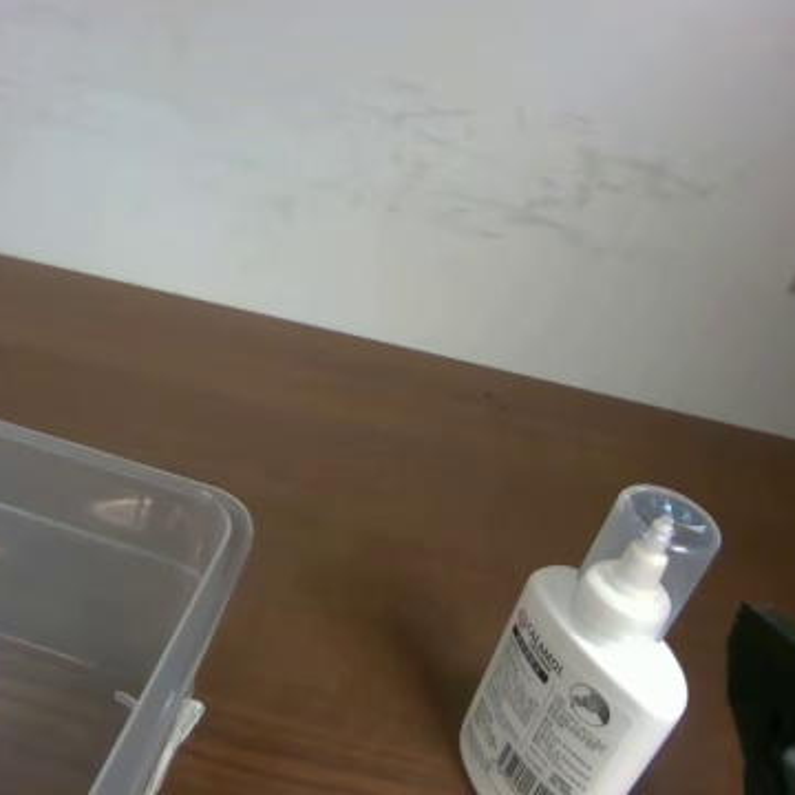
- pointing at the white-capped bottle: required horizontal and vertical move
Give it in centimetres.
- 7.8 centimeters right, 10.3 centimeters down
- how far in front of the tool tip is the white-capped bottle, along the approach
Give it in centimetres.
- 9.0 centimeters
